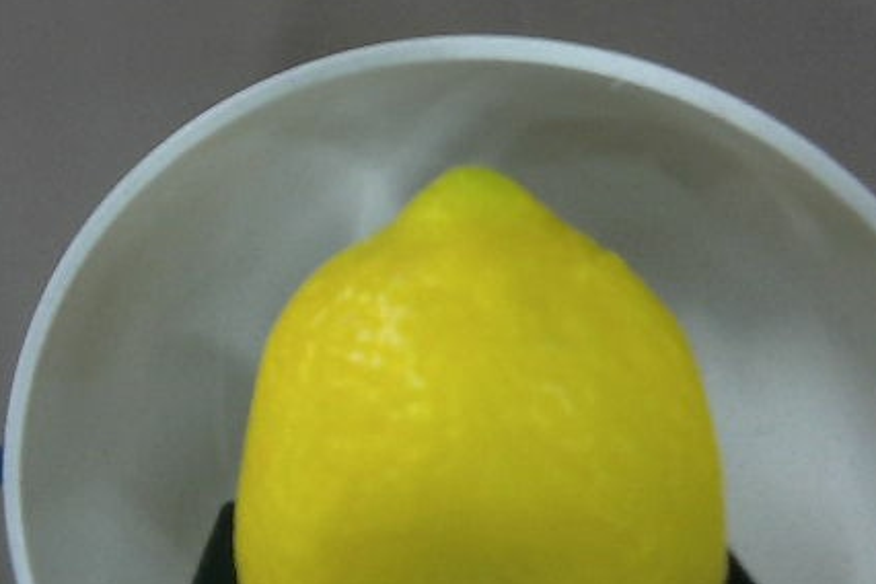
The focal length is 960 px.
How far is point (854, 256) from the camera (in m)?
0.157
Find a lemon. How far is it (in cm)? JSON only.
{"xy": [478, 511], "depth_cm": 11.8}
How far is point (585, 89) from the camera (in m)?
0.149
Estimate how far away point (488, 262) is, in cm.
13.6
